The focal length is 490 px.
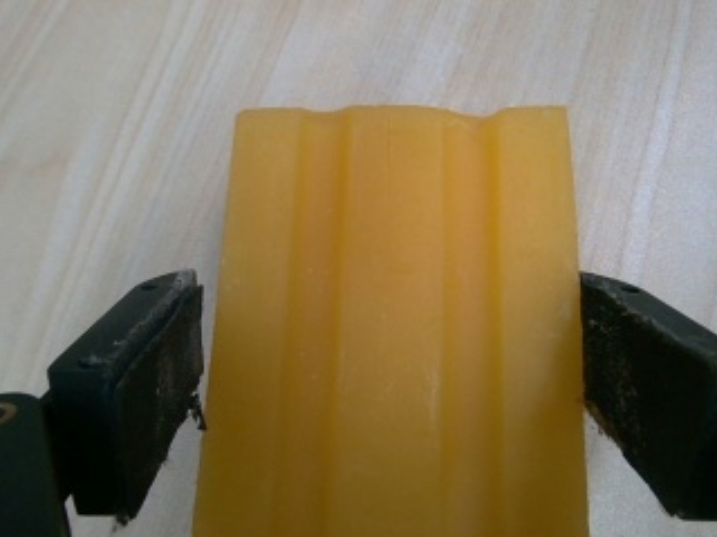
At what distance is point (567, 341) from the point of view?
0.283 feet

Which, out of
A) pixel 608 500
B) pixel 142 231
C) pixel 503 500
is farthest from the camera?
pixel 142 231

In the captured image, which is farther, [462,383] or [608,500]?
[608,500]

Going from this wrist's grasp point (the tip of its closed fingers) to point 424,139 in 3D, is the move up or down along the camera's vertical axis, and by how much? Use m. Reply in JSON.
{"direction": "up", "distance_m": 0.033}

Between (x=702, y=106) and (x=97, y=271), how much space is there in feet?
0.55

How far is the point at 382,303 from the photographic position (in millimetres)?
94

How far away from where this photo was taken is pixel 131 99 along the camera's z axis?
142 millimetres

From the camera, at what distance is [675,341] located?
6.9cm

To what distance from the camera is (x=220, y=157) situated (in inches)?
5.35

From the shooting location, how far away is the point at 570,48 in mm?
136

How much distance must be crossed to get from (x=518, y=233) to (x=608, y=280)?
0.70 inches

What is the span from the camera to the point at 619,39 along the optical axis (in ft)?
0.45

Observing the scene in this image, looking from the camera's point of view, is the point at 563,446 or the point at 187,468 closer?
the point at 563,446

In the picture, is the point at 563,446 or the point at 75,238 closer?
the point at 563,446

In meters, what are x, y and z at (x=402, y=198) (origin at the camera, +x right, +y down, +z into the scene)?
(0.009, -0.014, 0.098)

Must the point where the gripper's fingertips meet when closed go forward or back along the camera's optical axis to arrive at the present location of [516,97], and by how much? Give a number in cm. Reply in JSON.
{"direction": "forward", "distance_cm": 2.1}

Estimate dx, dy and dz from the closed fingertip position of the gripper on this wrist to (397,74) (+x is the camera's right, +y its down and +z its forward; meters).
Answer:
(0.006, -0.061, 0.025)

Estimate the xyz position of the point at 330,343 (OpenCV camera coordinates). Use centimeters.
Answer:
(-0.5, 1.4, 9.3)

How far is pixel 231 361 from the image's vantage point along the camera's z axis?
9.3 cm

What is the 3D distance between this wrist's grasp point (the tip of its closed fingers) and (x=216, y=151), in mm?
65

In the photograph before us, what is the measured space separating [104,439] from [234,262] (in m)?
0.04

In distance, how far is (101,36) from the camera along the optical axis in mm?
147

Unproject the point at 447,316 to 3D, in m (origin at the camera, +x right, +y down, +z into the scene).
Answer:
(0.017, 0.009, 0.093)

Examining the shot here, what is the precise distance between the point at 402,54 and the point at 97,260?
0.342 feet

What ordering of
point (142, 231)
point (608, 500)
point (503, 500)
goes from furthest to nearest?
point (142, 231), point (608, 500), point (503, 500)

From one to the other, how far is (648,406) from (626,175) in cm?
7.4
